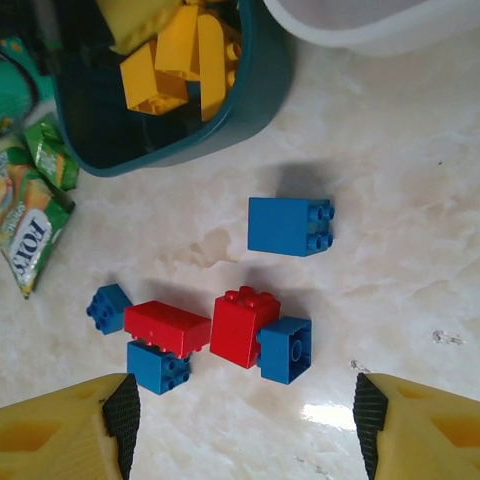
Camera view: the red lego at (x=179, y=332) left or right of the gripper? My answer: left.
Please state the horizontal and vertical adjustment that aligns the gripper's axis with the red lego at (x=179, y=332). It's 4.6 cm to the left and 10.4 cm down.
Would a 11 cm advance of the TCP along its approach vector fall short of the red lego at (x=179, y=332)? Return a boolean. true
